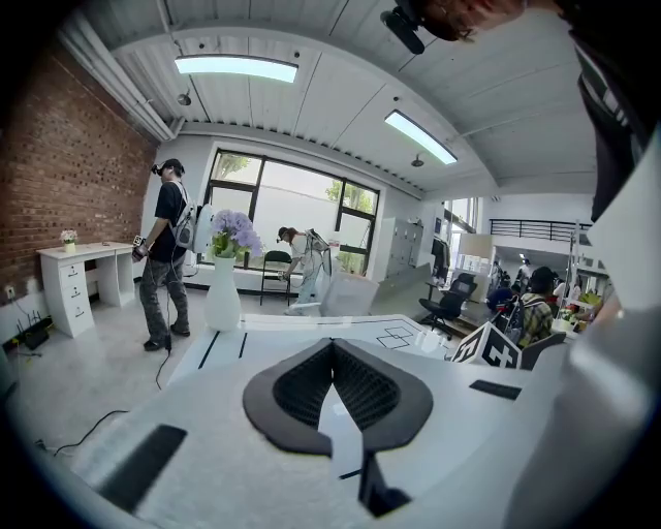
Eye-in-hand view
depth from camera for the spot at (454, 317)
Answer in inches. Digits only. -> 75.3
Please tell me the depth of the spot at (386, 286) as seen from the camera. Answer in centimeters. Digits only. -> 283.2
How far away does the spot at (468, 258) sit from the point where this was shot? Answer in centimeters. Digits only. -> 357.1
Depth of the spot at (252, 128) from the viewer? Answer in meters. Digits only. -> 1.991
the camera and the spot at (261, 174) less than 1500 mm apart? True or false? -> false
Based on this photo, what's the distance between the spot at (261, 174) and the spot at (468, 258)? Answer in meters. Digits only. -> 5.502
